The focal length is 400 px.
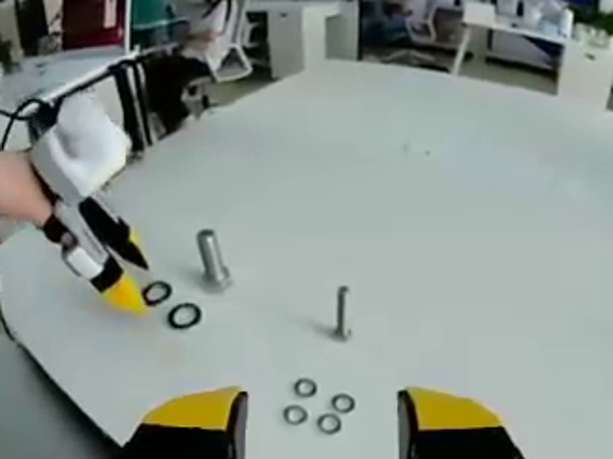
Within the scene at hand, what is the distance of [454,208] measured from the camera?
19.41 inches

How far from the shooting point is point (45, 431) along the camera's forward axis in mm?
260

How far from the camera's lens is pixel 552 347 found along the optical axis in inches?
12.01

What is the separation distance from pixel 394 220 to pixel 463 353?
0.20m

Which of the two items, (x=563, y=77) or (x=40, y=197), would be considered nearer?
(x=40, y=197)

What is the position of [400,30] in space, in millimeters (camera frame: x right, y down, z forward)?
(1046, -2197, 3928)

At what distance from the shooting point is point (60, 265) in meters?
0.44

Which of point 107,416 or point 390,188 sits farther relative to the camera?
point 390,188

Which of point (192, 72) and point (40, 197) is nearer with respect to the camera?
point (40, 197)

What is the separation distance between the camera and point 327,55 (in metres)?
3.71

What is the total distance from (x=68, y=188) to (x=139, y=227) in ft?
0.75

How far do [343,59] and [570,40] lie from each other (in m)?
2.25

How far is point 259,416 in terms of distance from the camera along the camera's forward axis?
282 mm

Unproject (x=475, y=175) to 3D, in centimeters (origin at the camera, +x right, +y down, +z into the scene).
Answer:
(25.8, -8.2, 56.5)

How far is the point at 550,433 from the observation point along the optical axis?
239 millimetres

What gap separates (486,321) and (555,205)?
0.883 feet

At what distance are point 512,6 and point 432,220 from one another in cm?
494.9

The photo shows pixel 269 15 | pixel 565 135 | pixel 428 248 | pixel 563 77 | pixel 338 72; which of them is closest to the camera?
pixel 428 248

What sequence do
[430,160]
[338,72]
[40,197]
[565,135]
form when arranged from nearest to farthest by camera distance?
[40,197] < [430,160] < [565,135] < [338,72]

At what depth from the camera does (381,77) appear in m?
1.03

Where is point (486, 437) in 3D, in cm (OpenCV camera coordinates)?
(4.3, 5.0, 7.8)

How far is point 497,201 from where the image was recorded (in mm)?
502

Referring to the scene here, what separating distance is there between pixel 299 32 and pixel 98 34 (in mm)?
2926
